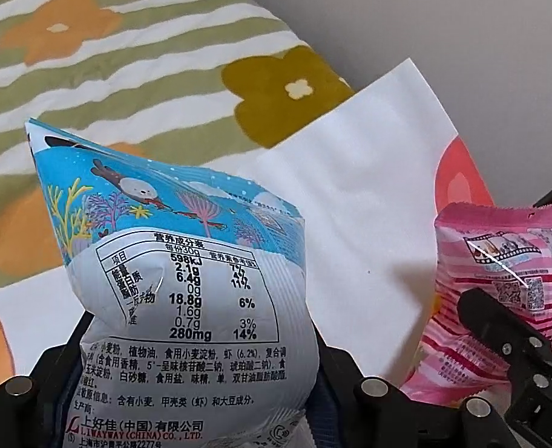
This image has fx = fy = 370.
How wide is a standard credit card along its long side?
A standard credit card is about 85.6 millimetres along its long side.
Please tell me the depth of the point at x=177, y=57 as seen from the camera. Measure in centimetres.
The depth is 66.0cm.
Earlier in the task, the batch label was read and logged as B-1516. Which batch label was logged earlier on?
The batch label logged was B-1516.
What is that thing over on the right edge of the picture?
It is a shiny, crinkled pink packet.
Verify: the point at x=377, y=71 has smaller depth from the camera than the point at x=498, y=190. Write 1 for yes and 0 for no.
0
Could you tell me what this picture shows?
A blue and silver snack packet with Chinese printing is held up close to the camera by a dark gripper, with a striped floral fabric, a white sheet-like surface and a pink packet around it.
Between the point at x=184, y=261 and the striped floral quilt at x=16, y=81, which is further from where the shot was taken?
Looks like the striped floral quilt at x=16, y=81.
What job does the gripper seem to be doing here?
It seems to be picking up or moving a snack packet.
